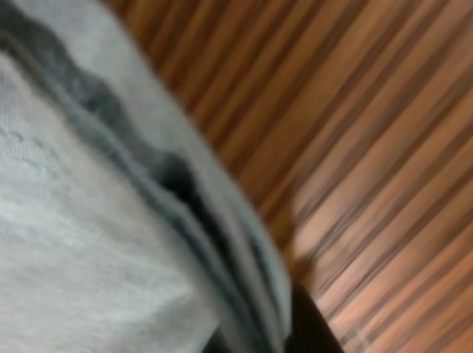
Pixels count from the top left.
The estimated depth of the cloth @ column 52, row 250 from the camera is 4 inches.
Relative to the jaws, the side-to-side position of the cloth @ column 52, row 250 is 2 inches to the left.
